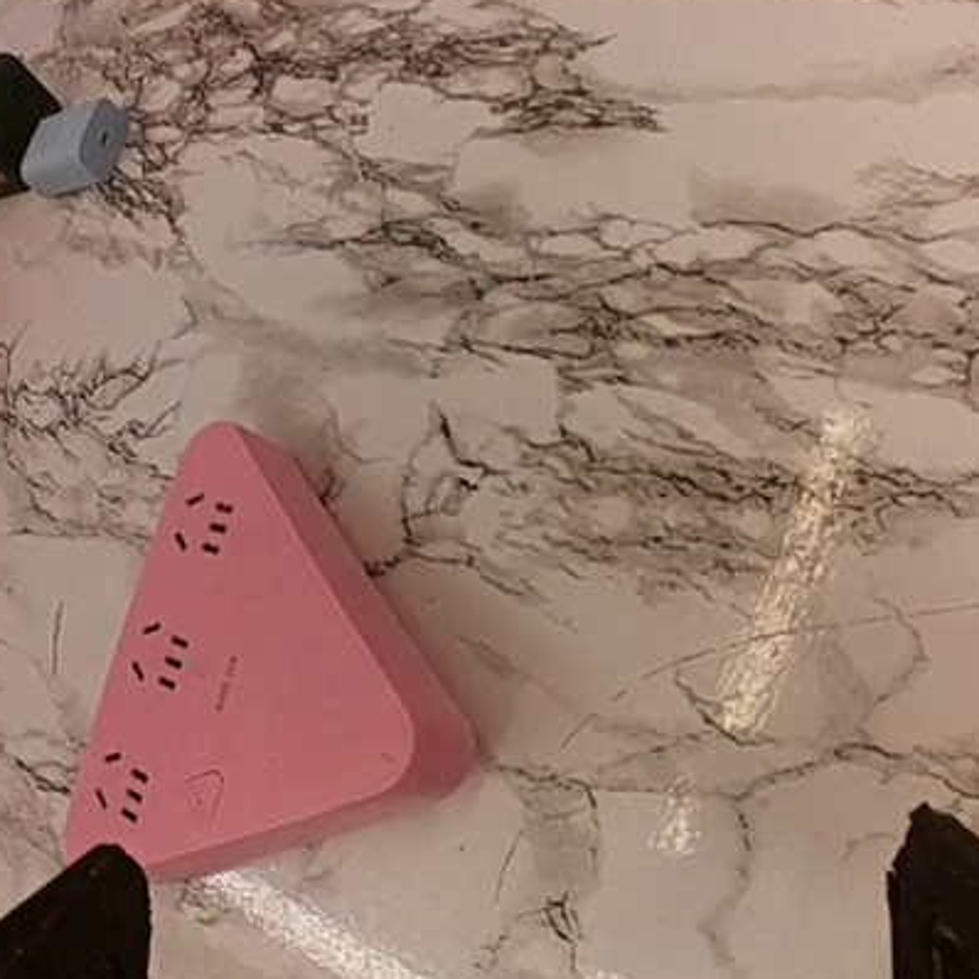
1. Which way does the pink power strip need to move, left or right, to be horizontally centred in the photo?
right
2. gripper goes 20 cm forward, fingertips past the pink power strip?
yes
